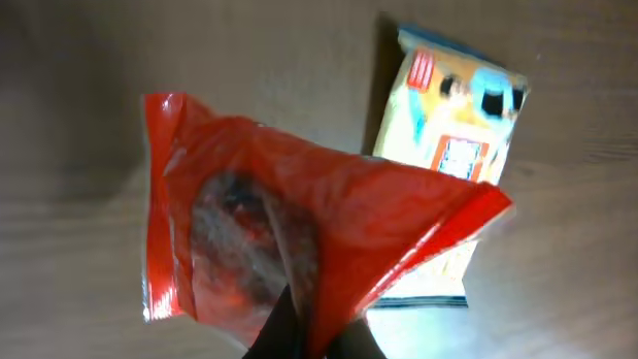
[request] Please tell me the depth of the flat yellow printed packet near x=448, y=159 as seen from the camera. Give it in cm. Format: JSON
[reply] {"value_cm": 27.2}
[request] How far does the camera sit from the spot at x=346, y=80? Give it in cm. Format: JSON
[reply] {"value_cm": 25.7}
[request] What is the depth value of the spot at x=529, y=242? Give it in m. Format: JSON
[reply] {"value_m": 0.379}
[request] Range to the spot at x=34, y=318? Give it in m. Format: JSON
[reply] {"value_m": 0.211}
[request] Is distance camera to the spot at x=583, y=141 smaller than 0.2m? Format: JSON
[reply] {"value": false}
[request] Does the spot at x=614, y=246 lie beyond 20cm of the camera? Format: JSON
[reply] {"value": true}
